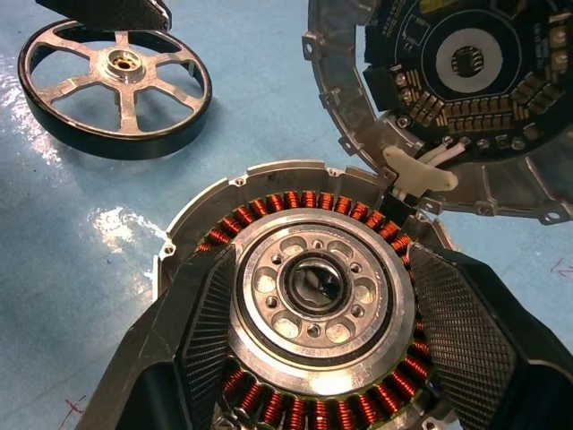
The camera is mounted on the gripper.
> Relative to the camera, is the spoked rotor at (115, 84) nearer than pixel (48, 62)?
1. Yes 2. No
1
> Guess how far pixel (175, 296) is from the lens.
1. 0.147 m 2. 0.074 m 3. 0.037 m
2
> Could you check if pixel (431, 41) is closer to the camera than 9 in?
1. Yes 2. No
1
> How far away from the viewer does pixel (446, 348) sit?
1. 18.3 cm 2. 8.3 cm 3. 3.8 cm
2
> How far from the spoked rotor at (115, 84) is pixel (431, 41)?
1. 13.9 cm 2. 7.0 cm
1
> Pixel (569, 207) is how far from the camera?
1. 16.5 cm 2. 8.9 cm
2
